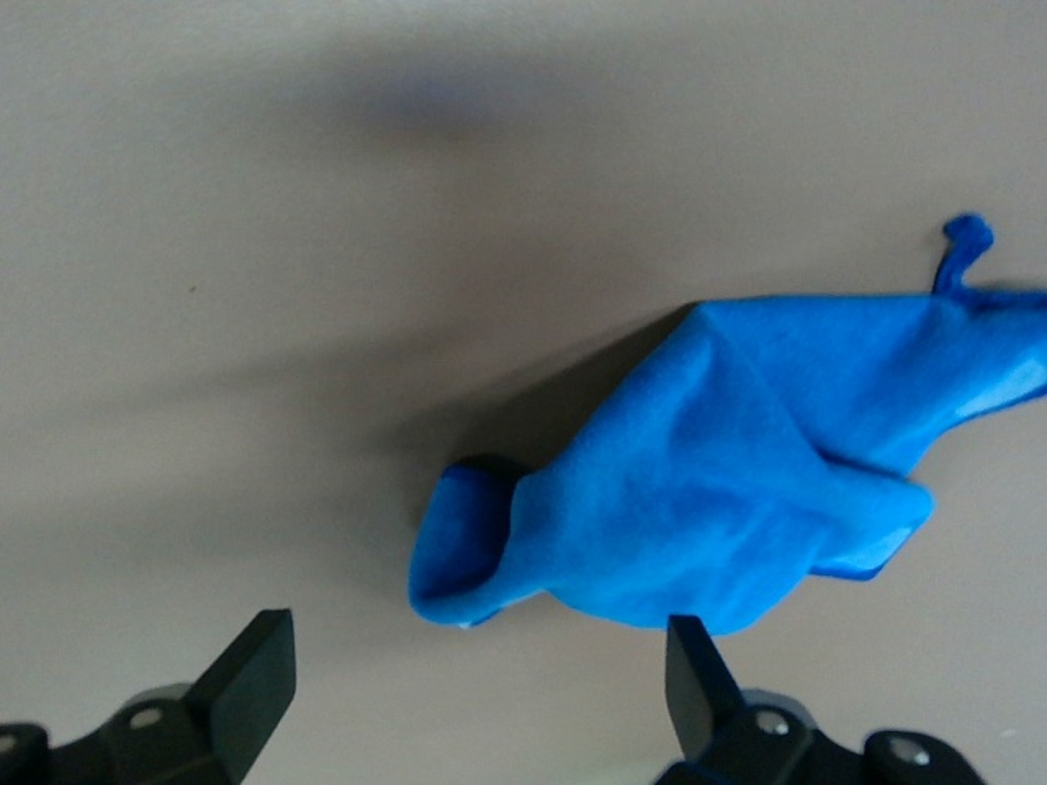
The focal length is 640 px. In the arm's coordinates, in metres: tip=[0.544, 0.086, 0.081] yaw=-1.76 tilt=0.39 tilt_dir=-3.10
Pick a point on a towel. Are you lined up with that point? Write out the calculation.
Towel: at (720, 493)
Going straight down, the gripper lands at: (474, 447)
Offset right in the image ≈ 0.083 m
Offset up in the image ≈ -0.002 m
Image right, in the arm's axes = (cos(yaw), sin(yaw)) = (cos(-1.76), sin(-1.76)) = (-0.188, -0.982)
Image up, in the arm's axes = (-sin(yaw), cos(yaw)) = (0.982, -0.188)
Move = offset right × image right + offset up × image up = 0.083 × (-0.188, -0.982) + (-0.002) × (0.982, -0.188) = (-0.018, -0.081) m
New position = tip + move = (0.544, 0.086) + (-0.018, -0.081) = (0.526, 0.005) m
Length of the move = √((-0.018)² + (-0.081)²) = 0.083 m
Lined up (within 0.02 m)? 0.083 ≥ 0.02, so no
